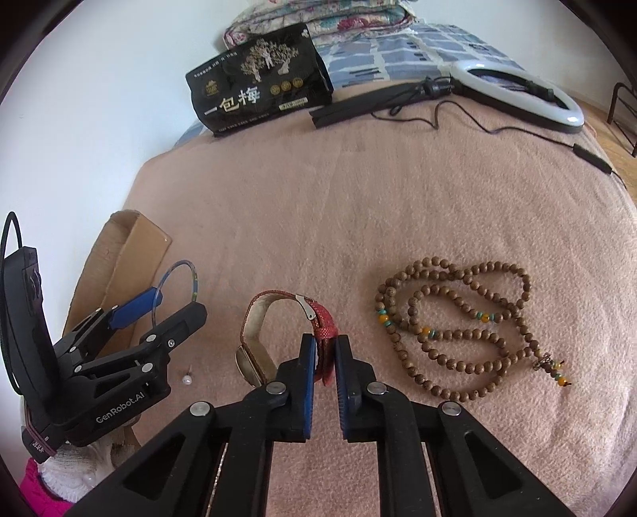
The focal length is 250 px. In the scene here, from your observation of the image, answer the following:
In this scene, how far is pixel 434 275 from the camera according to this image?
151 mm

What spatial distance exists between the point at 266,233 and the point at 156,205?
298 mm

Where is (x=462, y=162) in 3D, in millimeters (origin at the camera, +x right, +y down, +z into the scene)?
(138, -110, 191)

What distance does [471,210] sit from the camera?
16.8 centimetres

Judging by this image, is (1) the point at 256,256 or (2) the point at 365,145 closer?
(1) the point at 256,256

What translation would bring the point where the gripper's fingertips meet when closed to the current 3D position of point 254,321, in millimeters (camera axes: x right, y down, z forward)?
(-42, -8, 16)

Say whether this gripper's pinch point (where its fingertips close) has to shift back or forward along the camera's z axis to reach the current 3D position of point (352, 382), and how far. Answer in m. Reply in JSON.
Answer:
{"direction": "back", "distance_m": 0.053}

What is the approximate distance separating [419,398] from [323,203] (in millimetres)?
180

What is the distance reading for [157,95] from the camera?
1.505 ft

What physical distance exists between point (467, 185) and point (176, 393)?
332mm

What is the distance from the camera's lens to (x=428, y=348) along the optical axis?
13.0cm

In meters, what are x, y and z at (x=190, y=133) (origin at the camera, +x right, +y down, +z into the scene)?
(-0.368, -0.405, 0.538)

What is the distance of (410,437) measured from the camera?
5.0 centimetres

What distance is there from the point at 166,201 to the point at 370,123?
1.142ft

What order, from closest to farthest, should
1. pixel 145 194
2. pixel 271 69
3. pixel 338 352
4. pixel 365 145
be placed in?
pixel 338 352 < pixel 365 145 < pixel 271 69 < pixel 145 194

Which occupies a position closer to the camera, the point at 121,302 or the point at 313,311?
the point at 313,311

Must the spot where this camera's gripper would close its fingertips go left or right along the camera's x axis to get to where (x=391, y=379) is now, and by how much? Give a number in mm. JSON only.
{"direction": "right", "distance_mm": 43}

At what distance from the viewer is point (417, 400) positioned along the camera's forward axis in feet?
0.420

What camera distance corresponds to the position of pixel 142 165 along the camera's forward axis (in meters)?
0.488

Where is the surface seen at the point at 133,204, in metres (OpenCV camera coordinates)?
(-0.428, -0.165, 0.422)

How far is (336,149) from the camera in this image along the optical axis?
25.2 centimetres

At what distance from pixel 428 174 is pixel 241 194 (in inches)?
8.26

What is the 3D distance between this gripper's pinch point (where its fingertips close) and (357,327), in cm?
4.1

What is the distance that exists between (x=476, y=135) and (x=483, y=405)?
0.872 ft

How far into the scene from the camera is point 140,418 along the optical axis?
0.188 m

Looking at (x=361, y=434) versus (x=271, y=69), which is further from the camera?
(x=271, y=69)

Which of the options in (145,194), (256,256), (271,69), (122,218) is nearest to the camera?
(256,256)
